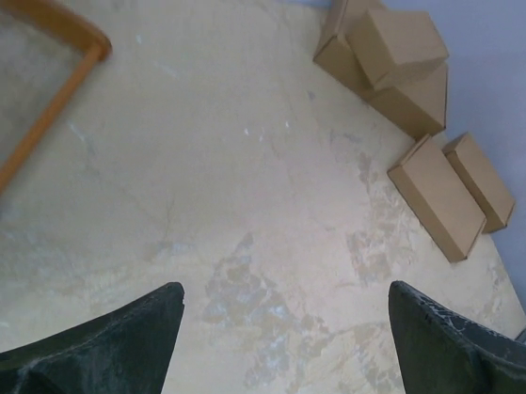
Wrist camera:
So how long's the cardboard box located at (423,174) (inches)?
8.1 inches
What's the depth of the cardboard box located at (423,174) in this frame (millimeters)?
630 millimeters
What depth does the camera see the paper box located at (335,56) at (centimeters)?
58.7 centimeters
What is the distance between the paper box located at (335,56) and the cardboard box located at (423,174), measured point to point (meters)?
0.244 meters
